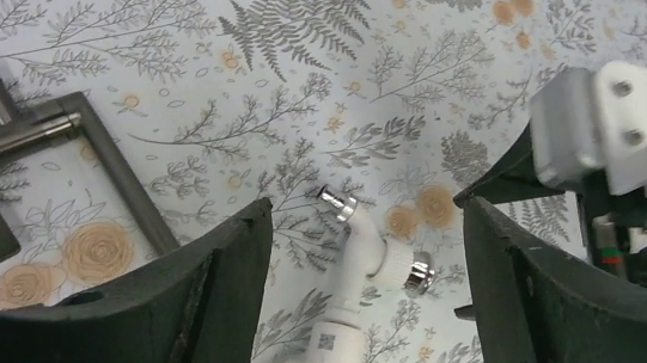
Measured at the fingertips, my distance to the dull metal T-tool @ column 17, row 134 is 234 millimetres.
The z-distance from the camera to the shiny silver cap @ column 421, row 277 is 364 millimetres.
The horizontal offset in the image from the tool tip to the shiny silver cap @ column 421, row 277 is 39 millimetres to the right.
